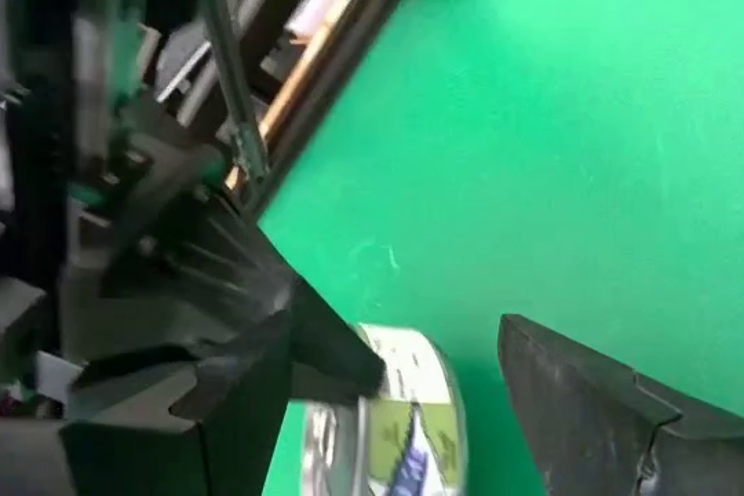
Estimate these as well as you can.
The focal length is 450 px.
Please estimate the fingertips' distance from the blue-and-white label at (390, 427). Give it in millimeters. 26
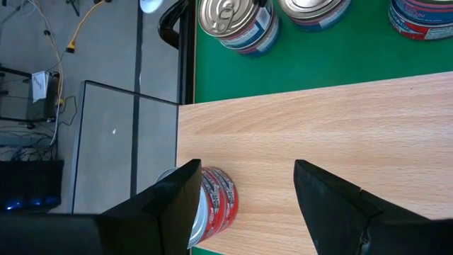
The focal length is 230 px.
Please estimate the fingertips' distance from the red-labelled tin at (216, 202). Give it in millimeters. 140
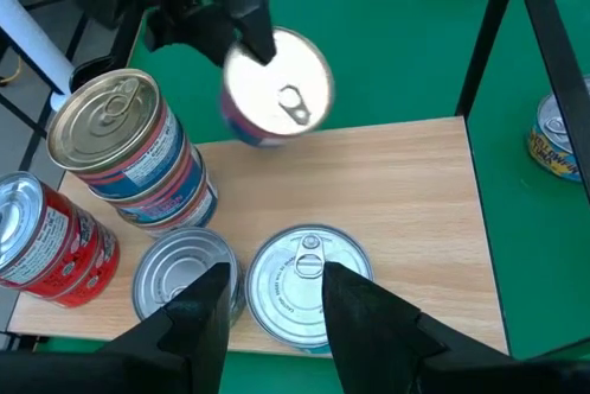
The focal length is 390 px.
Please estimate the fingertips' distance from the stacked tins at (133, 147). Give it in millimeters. 164
